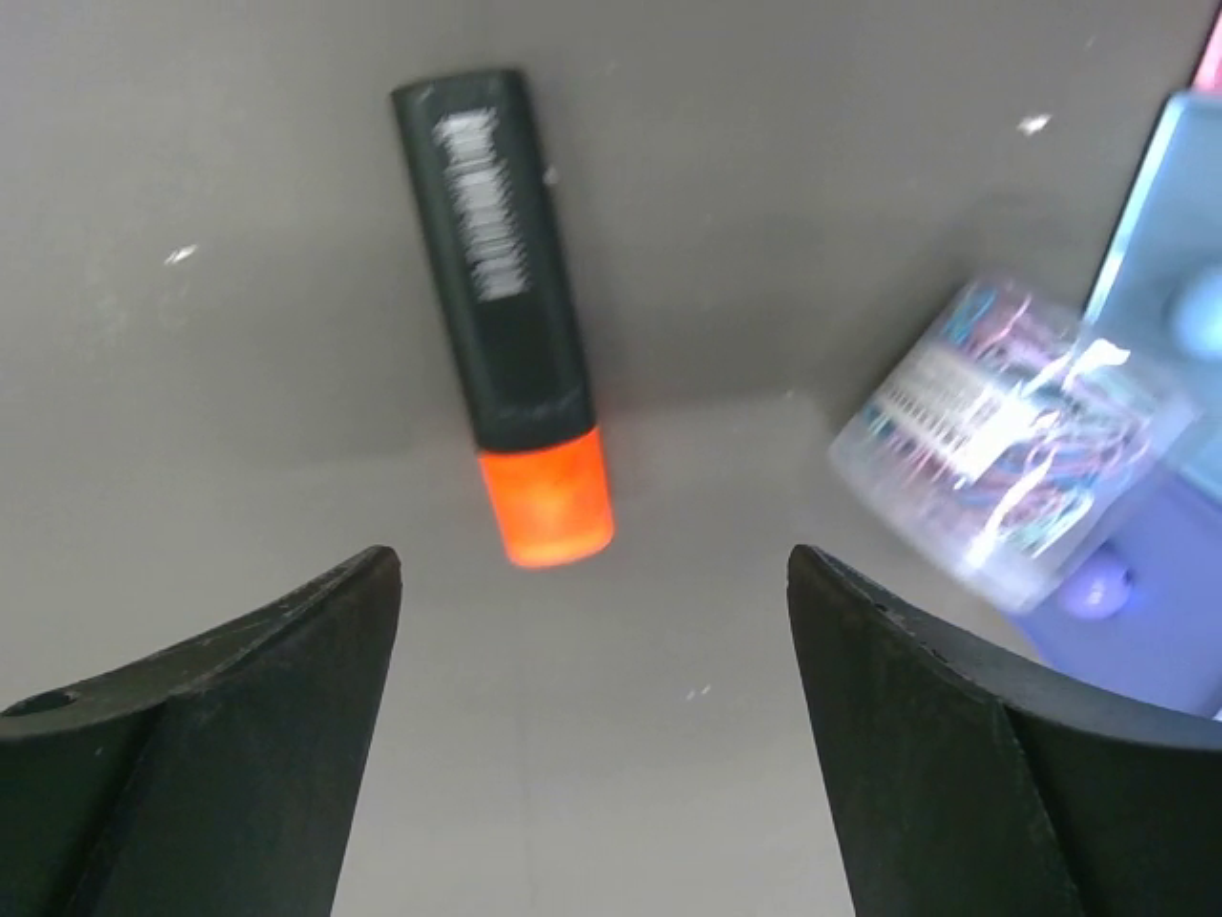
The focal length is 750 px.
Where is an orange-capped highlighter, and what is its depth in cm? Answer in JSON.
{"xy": [506, 306], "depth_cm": 14.6}
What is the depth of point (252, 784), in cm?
8.7
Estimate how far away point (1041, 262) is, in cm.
18.2
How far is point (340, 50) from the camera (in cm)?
12.9
